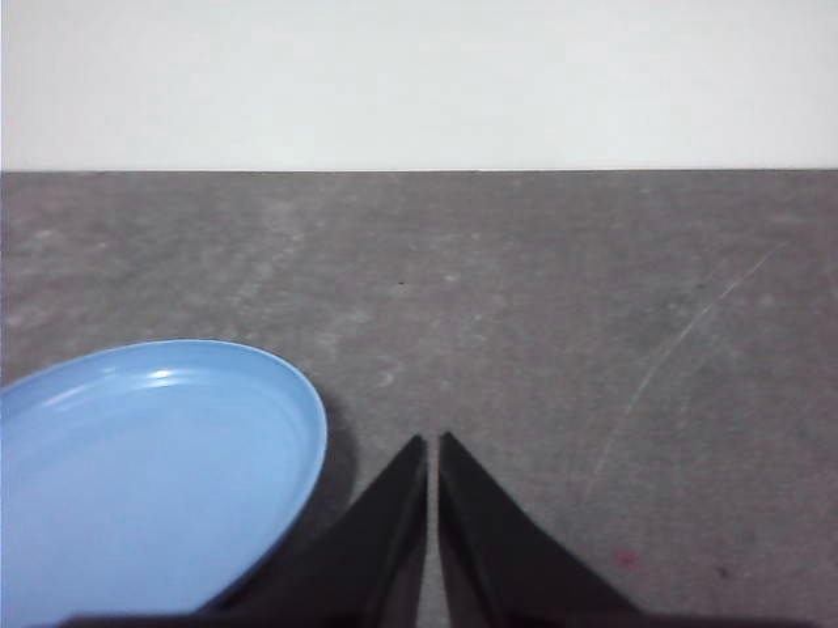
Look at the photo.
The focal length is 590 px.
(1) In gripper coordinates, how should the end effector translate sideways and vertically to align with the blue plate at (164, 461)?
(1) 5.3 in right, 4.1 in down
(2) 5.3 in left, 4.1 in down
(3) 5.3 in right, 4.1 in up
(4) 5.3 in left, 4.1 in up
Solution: (2) 5.3 in left, 4.1 in down
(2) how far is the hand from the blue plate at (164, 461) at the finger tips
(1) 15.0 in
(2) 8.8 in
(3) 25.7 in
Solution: (2) 8.8 in
